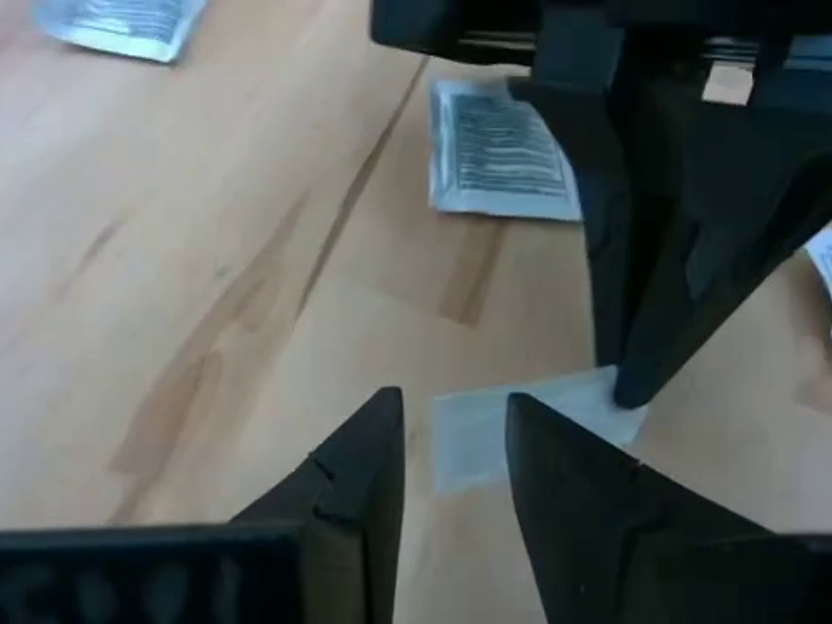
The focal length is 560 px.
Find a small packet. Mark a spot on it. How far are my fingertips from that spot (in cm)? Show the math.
Where the fingertips would meet: at (462, 415), depth ≈ 11.0 cm
Small packet: at (137, 28), depth ≈ 18.0 cm
Forward = object depth - fingertip depth = 18.0 - 11.0 = 7.0 cm
Right of the fingertips ≈ -9.8 cm
Down from the fingertips ≈ -11.2 cm
Distance = √(forward² + right² + down²) = √(7.0² + (-9.8)² + (-11.2)²) = 16.4 cm
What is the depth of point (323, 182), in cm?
16.2
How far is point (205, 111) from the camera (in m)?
0.169
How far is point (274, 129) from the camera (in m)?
0.170
